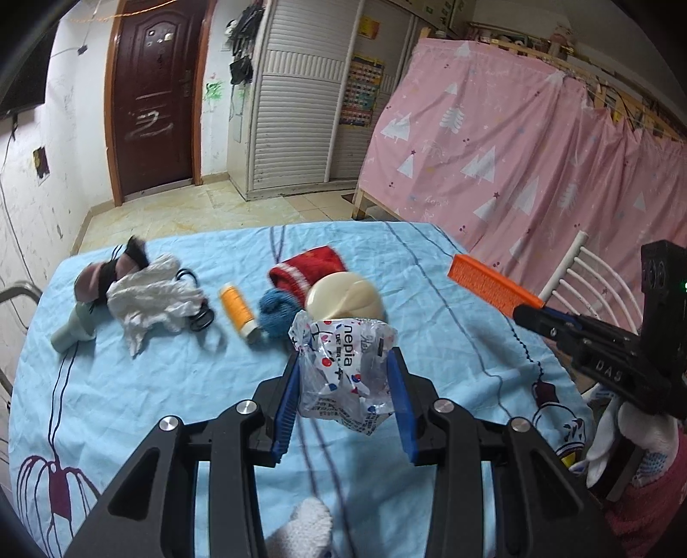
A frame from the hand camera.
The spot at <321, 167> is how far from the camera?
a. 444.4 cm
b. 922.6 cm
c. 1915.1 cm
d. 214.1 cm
d.
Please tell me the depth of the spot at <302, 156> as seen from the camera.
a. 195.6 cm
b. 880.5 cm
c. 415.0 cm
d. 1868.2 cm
a.
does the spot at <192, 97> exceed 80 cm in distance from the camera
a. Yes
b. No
a.
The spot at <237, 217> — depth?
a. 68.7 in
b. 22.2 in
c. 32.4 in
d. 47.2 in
a.
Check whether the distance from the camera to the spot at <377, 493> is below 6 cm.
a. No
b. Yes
a.
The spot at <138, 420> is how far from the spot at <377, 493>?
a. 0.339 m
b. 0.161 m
b.
